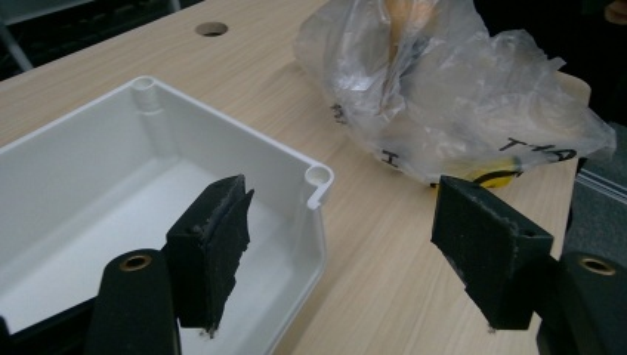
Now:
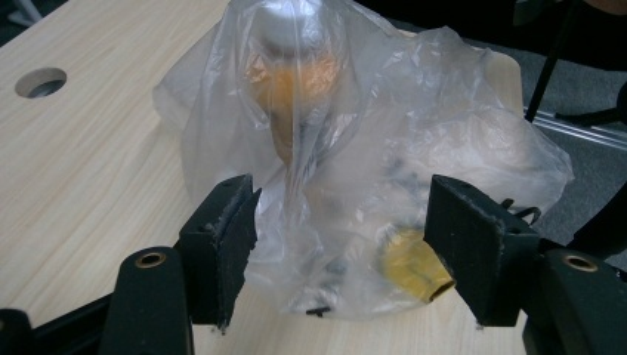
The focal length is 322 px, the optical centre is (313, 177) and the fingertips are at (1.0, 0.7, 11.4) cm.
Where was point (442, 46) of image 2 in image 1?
[518, 43]
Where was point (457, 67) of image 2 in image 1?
[529, 64]
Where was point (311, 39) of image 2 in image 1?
out of view
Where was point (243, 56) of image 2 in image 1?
out of view
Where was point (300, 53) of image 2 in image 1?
out of view
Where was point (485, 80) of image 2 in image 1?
[551, 75]
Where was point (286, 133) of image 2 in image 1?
[396, 37]
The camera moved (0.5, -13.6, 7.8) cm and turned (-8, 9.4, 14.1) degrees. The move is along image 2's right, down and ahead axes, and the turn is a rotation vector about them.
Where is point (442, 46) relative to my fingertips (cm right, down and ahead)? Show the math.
In image 1: (518, 43)
Lens distortion: small
Without the rotation = (518, 43) rotated by (8, -9.4, -14.1) degrees = (421, -41)
Disparity in y = -41 - 46 = -87 px
Pixels from centre = -41 - 177 = -218 px
Depth = (focal length × move down - pixels from centre × move ahead) / disparity = (322 × (-13.6) - (-218) × 7.8) / (-87) = (-4379.2 - (-1700.4)) / (-87) = -2678.8 / (-87) = 30.8 cm
Right of the camera ≈ 12.5 cm
Down from the camera ≈ -12.6 cm
From the fingertips = (right, down, depth) - fingertips = (12.5, -12.6, 30.8) - (1.0, 0.7, 11.4) = (11.5, -13.3, 19.4) cm
Would the fingertips close on that exact spot? no
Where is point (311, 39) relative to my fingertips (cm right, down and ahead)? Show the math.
In image 1: out of view, so can't triangulate
Depth by eye ≈ 15.8 cm
Right of the camera = (x - centre x) × depth / focal length = (311 - 313) × 15.8 / 322 = -0.1 cm
Down from the camera = (y - centre y) × depth / focal length = (39 - 177) × 15.8 / 322 = -6.8 cm
From the fingertips = (right, down, depth) - fingertips = (-0.1, -6.8, 15.8) - (1.0, 0.7, 11.4) = (-1.1, -7.5, 4.4) cm
Would the fingertips close on that exact spot? no
